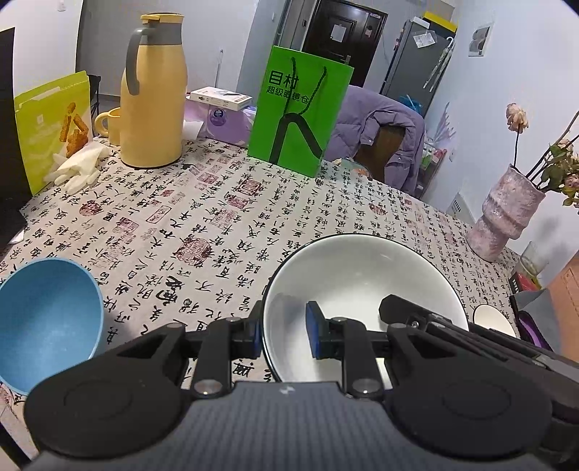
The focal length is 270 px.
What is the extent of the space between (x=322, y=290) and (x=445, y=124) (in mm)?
2442

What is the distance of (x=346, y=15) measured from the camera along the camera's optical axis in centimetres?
330.2

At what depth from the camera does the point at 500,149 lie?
3.524 ft

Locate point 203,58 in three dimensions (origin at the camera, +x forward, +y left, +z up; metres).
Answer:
(2.328, 0.904, 1.971)

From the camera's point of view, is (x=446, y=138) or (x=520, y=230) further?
(x=446, y=138)

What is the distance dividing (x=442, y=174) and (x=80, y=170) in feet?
7.019

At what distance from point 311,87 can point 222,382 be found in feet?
1.890

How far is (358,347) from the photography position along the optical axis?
3.18 inches

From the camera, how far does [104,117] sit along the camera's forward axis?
52.4 centimetres

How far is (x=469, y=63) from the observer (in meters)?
1.565

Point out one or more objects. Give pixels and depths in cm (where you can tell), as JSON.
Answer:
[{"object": "yellow mug", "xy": [109, 123], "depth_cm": 50.9}, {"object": "small white bowl", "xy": [494, 319], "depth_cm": 34.5}, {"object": "yellow thermos jug", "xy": [154, 94], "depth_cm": 39.8}, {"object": "green paper bag", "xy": [297, 112], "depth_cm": 54.7}, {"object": "yellow box", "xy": [54, 126]}, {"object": "blue bowl", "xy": [47, 315]}]

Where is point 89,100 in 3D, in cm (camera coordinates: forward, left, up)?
(42.2, 44.4, 31.5)

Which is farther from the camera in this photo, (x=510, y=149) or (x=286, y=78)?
(x=510, y=149)

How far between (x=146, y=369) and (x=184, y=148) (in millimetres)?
623

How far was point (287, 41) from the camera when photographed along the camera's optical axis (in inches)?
129.87

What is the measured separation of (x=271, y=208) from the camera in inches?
19.41

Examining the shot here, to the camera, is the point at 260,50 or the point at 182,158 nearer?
the point at 182,158

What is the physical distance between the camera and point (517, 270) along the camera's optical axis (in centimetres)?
54.1
